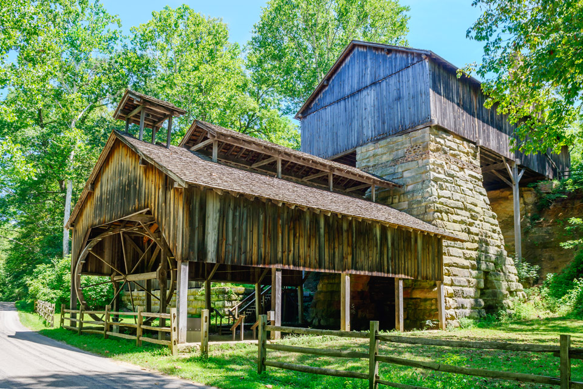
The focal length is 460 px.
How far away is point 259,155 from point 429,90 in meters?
7.70

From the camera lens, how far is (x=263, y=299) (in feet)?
57.6

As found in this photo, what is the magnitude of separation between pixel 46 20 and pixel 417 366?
33.1 meters

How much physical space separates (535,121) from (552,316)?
806 cm

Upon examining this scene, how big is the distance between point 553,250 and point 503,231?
303 centimetres

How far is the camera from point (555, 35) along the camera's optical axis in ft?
48.6

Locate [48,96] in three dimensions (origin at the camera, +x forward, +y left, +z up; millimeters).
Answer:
(31578, 16641, 6669)

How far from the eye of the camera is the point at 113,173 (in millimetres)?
14805

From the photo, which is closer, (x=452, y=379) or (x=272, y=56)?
(x=452, y=379)

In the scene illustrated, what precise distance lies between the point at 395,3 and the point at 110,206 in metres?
31.2

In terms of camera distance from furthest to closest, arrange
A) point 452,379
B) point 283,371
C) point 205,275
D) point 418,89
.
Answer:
point 418,89
point 205,275
point 283,371
point 452,379

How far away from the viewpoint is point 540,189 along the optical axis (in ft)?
86.6

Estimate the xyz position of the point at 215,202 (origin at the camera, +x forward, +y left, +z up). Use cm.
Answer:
(1203, 197, -20)

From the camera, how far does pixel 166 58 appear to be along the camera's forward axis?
34.7 metres

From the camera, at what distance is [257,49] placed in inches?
1533

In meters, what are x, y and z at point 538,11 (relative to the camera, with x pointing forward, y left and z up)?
(13.98, -7.48, 5.53)

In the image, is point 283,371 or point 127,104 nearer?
point 283,371

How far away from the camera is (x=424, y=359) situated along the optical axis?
31.5 feet

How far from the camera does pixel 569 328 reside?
14773 mm

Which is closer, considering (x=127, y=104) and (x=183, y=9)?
(x=127, y=104)

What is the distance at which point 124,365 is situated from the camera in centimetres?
939

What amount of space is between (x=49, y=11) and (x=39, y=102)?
10035 millimetres

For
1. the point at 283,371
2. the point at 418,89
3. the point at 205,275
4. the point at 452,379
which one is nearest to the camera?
the point at 452,379
